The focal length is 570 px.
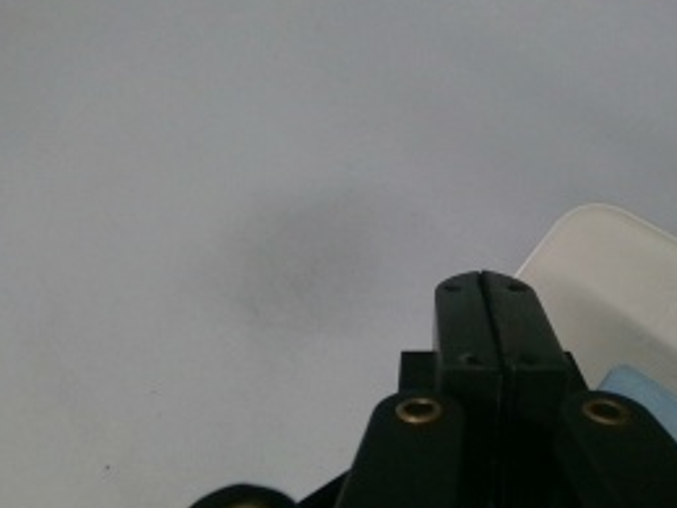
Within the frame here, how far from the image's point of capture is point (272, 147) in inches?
8.65

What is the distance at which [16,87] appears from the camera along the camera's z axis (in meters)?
0.298

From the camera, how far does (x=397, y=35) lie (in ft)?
0.731

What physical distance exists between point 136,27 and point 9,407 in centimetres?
17.8

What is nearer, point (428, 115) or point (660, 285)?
point (660, 285)

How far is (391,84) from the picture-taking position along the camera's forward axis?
21.2 cm

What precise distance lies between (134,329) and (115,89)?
12.1 centimetres

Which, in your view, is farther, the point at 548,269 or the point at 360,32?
the point at 360,32

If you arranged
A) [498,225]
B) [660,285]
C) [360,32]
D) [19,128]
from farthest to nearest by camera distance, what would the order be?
1. [19,128]
2. [360,32]
3. [498,225]
4. [660,285]

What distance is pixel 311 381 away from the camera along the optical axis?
17.1cm

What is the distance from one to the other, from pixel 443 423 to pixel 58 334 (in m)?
0.187

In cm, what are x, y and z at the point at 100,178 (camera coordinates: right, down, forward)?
(-9.5, -3.0, 24.7)

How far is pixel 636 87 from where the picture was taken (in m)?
0.174

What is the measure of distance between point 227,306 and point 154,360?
3.0 centimetres

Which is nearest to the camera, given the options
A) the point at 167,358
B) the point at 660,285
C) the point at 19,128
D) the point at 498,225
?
the point at 660,285

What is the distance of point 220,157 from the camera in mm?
227

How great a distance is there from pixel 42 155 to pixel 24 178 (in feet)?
0.041

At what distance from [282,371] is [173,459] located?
4.2 cm

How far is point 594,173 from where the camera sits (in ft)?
0.544

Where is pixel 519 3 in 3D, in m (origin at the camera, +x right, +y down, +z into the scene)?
(0.068, -0.094, 0.208)

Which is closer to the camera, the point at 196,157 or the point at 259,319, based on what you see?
the point at 259,319

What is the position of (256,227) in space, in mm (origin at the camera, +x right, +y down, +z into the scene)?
(-28, -9, 205)

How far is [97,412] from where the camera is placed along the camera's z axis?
0.641 ft
